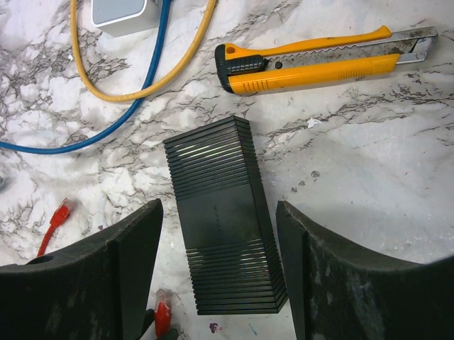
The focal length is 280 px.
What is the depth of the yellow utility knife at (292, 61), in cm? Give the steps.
Physical size ≈ 13.9 cm
Edge pixels: (217, 70), (431, 46)
Size in pixels = √((431 − 217)² + (70 − 46)²) = 215 px
Depth = focal length × physical size ÷ size in pixels = 280 × 13.9 ÷ 215 = 18.1 cm
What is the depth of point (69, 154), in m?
0.313
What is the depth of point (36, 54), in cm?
33.9
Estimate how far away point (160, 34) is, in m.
0.253
